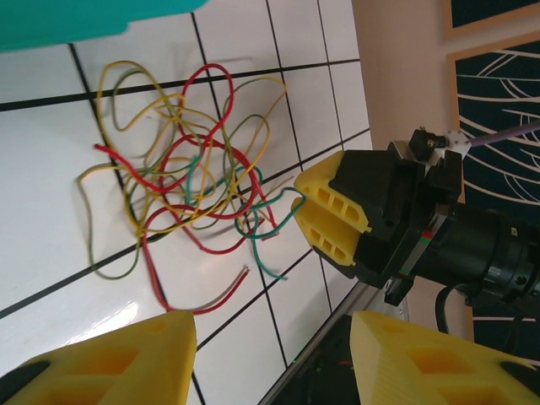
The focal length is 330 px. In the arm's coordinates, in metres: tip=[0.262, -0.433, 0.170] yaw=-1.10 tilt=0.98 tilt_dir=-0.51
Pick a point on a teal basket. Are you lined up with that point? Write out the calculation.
Teal basket: at (30, 23)
Going straight down, the gripper lands at: (62, 266)
Error right in the picture ≈ -0.044 m
Error up in the picture ≈ 0.085 m
Picture right, in the arm's axes = (cos(yaw), sin(yaw)) = (cos(-1.10), sin(-1.10)) = (0.454, -0.891)
Picture up, in the arm's axes = (-sin(yaw), cos(yaw)) = (0.891, 0.454)
Move = error right × picture right + error up × picture up = -0.044 × (0.454, -0.891) + 0.085 × (0.891, 0.454) = (0.056, 0.078) m
Goal = tip + move = (0.262, -0.433) + (0.056, 0.078) = (0.318, -0.355) m
Length of the move = √(0.056² + 0.078²) = 0.096 m
Lined up (within 0.02 m)? 0.096 ≥ 0.02, so no
